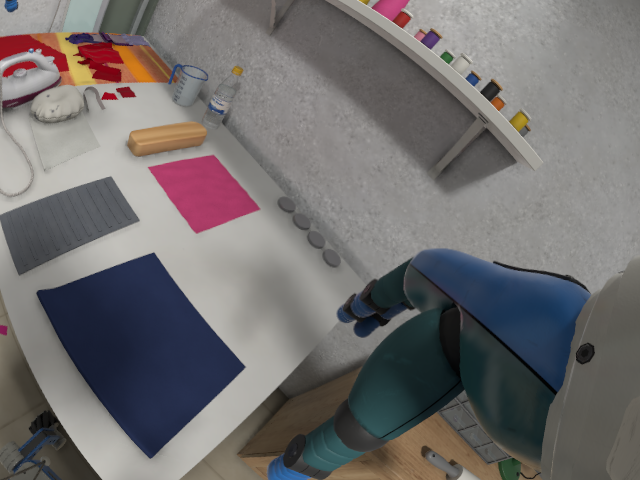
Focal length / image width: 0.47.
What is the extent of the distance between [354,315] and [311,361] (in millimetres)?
1030

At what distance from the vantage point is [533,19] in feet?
1.404

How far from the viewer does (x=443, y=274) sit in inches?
3.80

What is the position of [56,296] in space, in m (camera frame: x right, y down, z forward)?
(-0.412, 0.088, 0.334)

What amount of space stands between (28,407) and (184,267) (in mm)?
962

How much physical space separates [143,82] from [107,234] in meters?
0.671

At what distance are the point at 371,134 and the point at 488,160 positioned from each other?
11.95 inches

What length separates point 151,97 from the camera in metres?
0.785

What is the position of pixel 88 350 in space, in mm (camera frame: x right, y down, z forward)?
(-341, 163, 327)

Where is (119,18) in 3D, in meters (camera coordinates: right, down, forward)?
(-1.006, -1.111, 0.966)

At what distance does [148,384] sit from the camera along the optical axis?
1.178 feet

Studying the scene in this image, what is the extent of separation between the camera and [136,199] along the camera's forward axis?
0.547m

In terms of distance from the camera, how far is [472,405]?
0.061m

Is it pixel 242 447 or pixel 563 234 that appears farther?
pixel 242 447

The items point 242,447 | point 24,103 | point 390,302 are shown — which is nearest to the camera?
point 390,302

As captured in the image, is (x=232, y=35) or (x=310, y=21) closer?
(x=310, y=21)

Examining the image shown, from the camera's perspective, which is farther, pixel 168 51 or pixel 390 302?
pixel 168 51

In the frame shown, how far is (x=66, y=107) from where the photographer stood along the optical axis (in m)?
0.491

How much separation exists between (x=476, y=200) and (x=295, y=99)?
57.3 centimetres

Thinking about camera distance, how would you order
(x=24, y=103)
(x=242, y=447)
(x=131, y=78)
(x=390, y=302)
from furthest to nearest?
1. (x=242, y=447)
2. (x=131, y=78)
3. (x=24, y=103)
4. (x=390, y=302)

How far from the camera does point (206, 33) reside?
2.934 feet

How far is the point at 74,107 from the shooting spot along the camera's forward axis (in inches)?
20.24

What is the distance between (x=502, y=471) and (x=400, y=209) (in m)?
0.907
